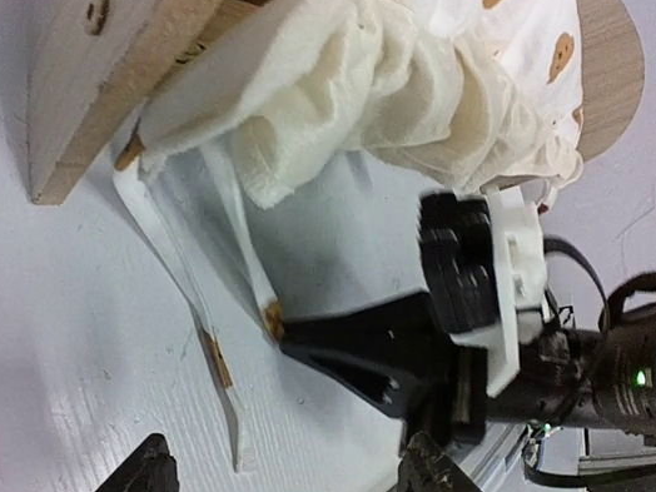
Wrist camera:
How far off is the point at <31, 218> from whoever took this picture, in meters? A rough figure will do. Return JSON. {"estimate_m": 0.15}
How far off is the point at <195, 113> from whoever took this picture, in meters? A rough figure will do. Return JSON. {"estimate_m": 0.10}
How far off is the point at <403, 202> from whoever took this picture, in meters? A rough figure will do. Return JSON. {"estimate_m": 0.36}
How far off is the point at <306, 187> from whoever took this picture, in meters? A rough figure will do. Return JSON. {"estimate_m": 0.28}
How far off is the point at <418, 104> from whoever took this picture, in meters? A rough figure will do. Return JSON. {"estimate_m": 0.16}
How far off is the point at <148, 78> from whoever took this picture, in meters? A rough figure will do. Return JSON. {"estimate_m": 0.09}
